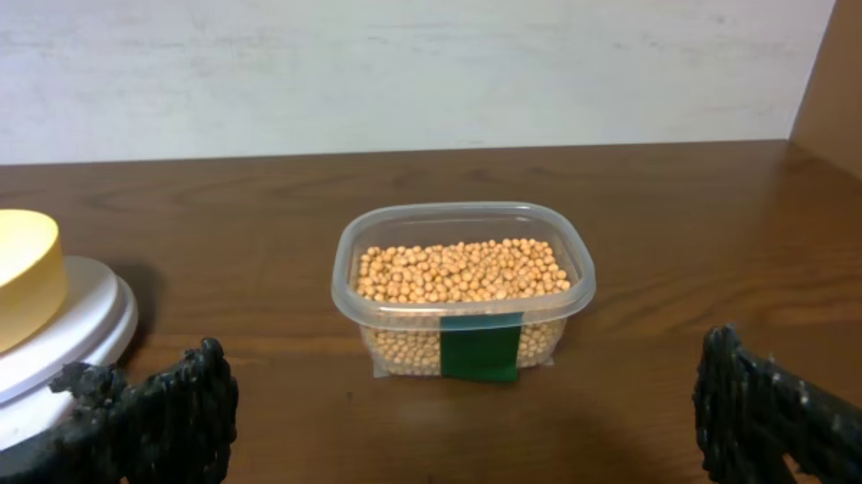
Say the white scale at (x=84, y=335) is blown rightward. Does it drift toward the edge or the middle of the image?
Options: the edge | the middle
the middle

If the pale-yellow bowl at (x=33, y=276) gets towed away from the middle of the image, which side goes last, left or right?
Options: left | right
right

